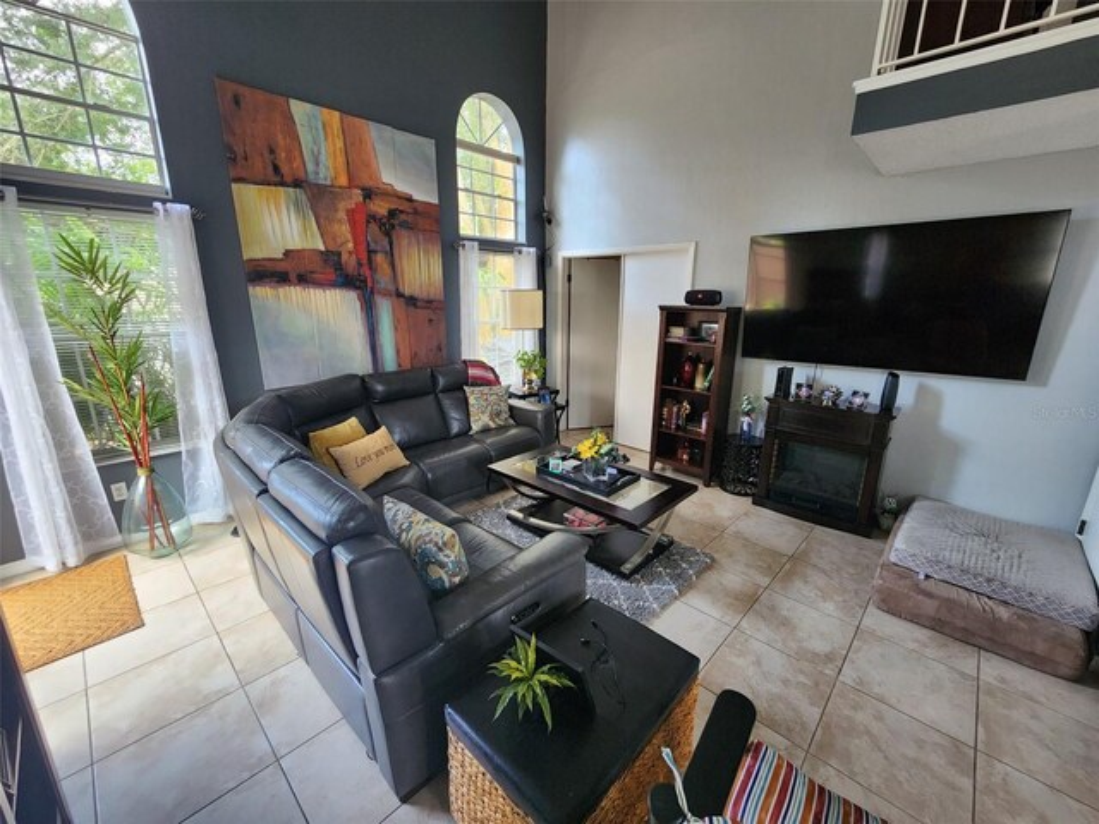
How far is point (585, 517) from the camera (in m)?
2.631
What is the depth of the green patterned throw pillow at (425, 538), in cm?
153.0
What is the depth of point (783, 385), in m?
3.184
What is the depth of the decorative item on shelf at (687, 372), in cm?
388.9
